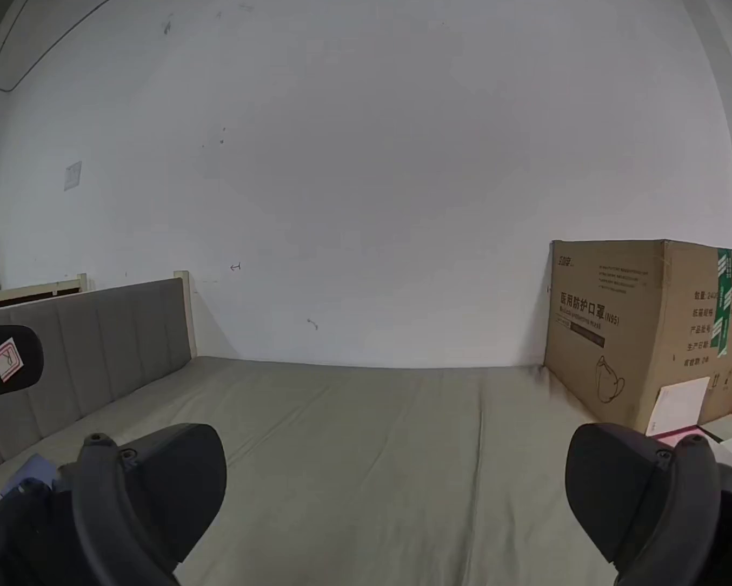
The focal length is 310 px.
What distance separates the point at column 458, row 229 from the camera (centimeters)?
Around 106.7 cm.
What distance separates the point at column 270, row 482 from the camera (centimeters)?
Around 52.3 cm.
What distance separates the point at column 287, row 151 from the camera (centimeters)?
Around 111.0 cm.
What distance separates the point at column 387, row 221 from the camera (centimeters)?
Around 109.8 cm.
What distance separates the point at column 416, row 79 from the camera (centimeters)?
Around 99.8 cm.
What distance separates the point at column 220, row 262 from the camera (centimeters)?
Around 121.1 cm.
